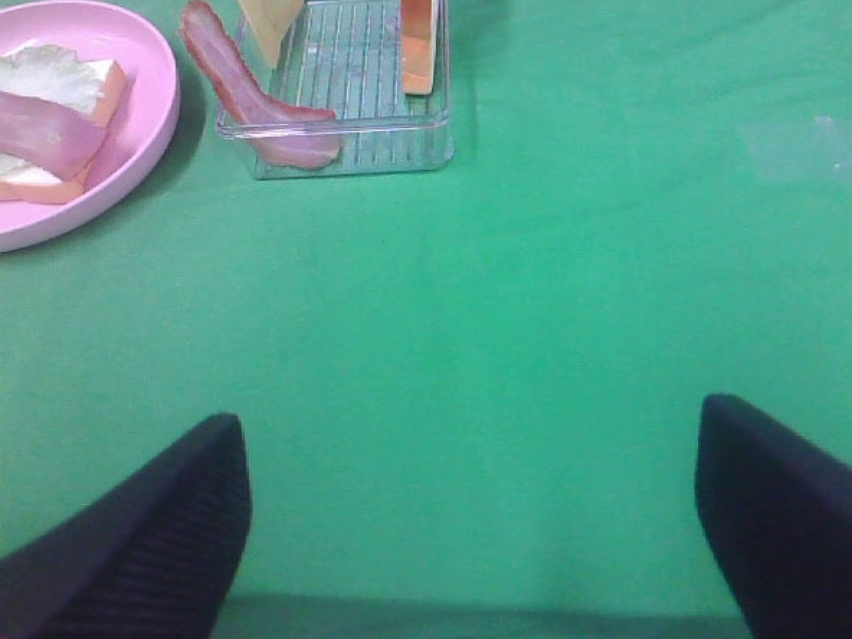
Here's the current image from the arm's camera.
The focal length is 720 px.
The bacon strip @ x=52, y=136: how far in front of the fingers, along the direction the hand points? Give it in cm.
about 32.2 cm
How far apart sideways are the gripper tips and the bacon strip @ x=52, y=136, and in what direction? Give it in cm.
22.8 cm to the left
